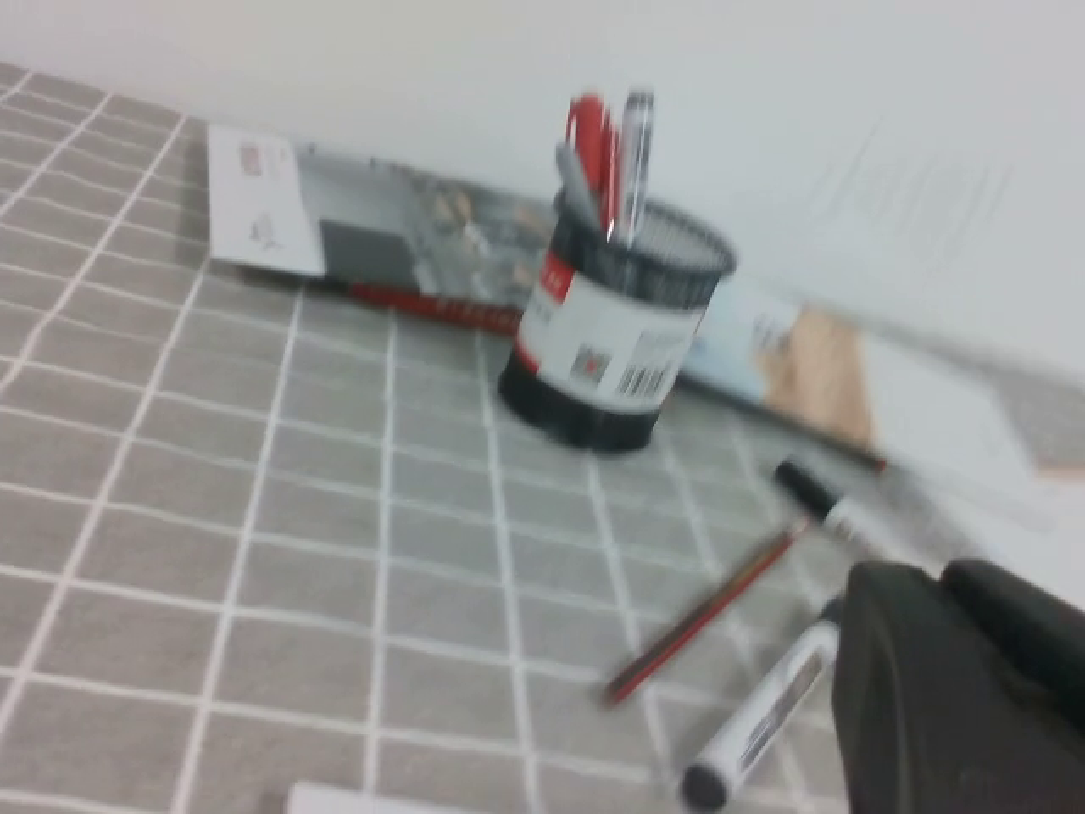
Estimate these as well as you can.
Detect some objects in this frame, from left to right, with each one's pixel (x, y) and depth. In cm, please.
- magazine: [419, 241], 59.7 cm
- silver pen: [578, 199], 46.5 cm
- red pen: [585, 114], 47.9 cm
- black pen holder: [607, 328], 46.1 cm
- red pen: [611, 195], 49.2 cm
- silver pen: [638, 119], 49.3 cm
- white marker: [721, 769], 31.7 cm
- white marker: [845, 518], 49.6 cm

